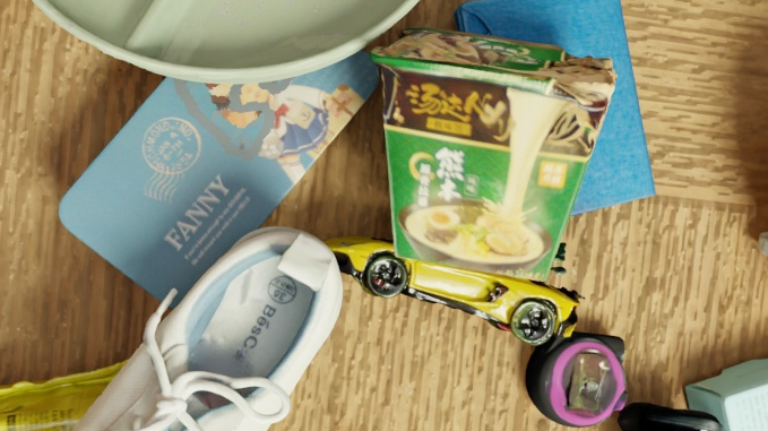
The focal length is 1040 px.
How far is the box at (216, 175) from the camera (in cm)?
55.0
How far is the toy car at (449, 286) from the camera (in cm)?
57.7
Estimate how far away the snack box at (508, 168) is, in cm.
53.0
